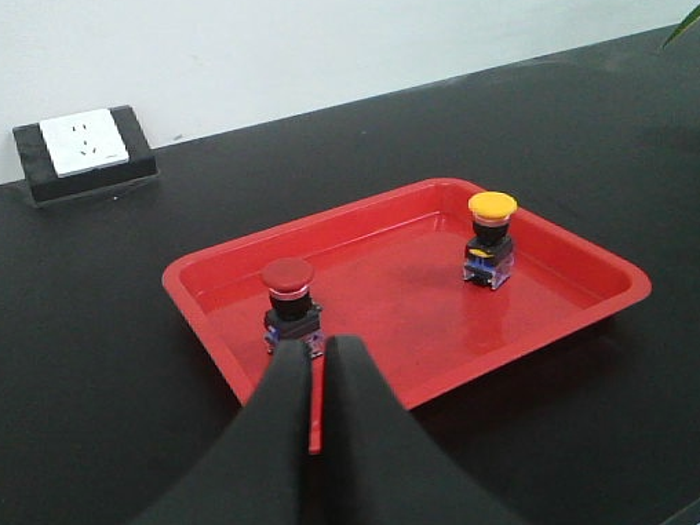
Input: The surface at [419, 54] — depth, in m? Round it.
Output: I'd estimate 1.08 metres.
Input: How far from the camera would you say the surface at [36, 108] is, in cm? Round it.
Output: About 83 centimetres from the camera.
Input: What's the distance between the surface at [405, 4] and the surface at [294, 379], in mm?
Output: approx 1020 millimetres
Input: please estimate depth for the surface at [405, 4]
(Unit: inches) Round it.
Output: The surface at [405, 4] sits about 40 inches away.
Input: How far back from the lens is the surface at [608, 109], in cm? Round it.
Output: Its depth is about 96 centimetres.
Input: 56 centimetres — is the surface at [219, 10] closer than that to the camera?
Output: Nope.
